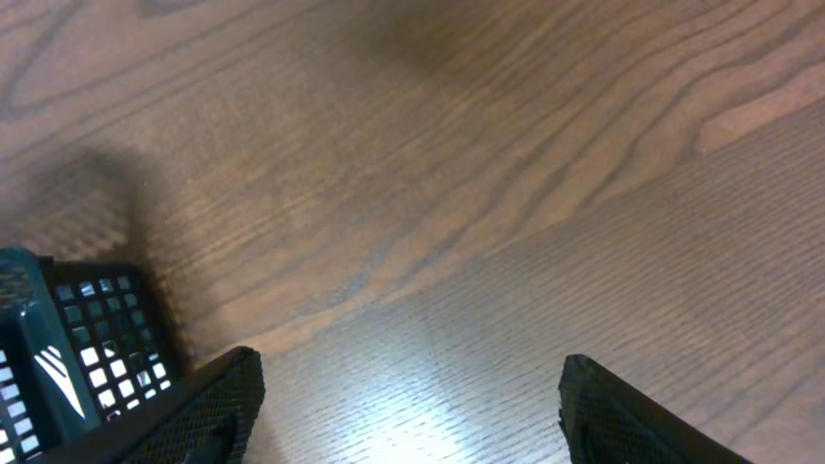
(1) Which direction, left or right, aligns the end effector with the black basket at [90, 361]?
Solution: left
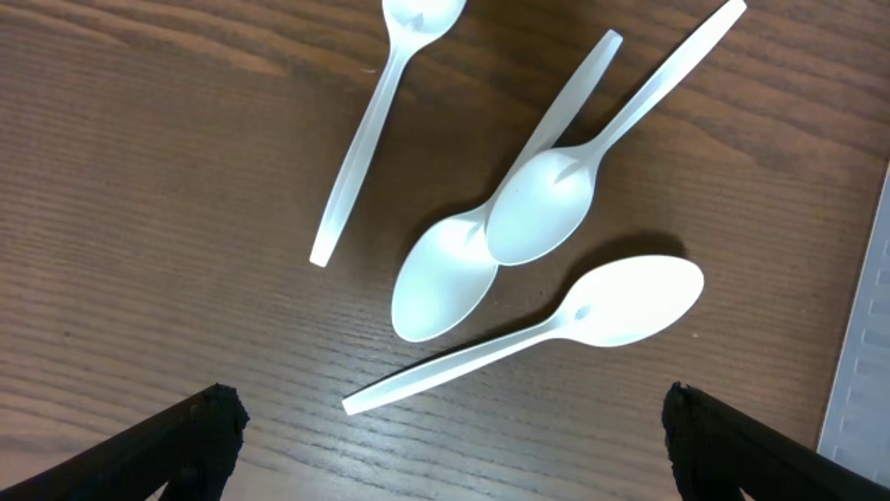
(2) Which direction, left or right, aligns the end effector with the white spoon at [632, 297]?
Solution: right
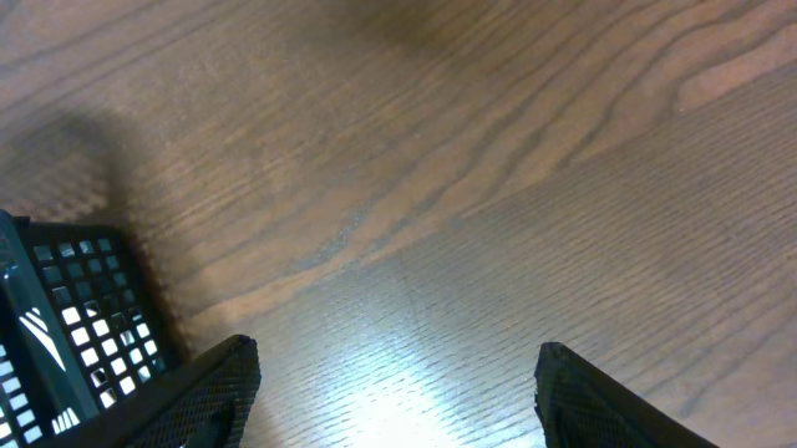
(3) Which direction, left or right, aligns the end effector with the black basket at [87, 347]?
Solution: left
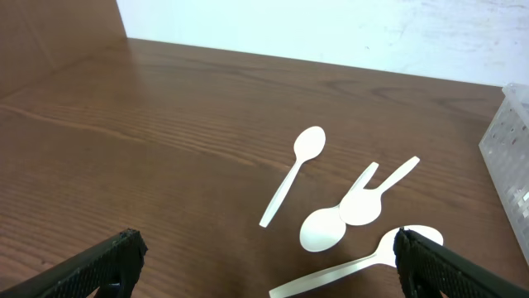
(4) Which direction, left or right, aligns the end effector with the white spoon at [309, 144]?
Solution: right
